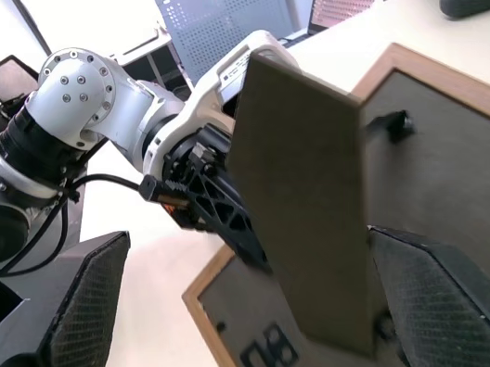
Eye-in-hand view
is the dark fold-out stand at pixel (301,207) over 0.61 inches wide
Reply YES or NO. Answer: YES
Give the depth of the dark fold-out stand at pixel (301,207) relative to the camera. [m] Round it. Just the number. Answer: 0.11
